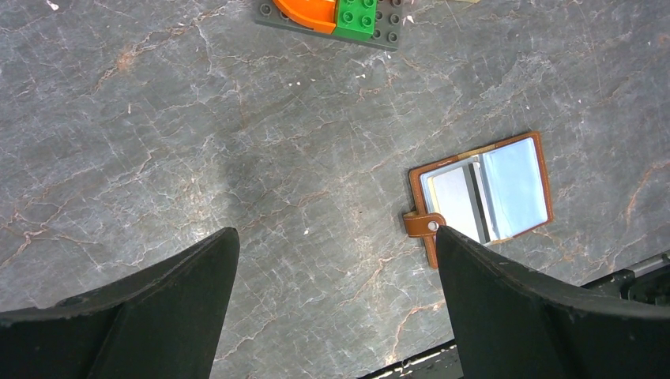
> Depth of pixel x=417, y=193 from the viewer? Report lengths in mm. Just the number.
329
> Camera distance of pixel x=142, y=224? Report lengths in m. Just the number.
0.276
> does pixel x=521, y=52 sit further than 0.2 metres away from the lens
Yes.
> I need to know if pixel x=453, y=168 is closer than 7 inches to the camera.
No.
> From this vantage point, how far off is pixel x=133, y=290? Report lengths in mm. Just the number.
81
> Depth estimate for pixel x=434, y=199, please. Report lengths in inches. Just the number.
13.1
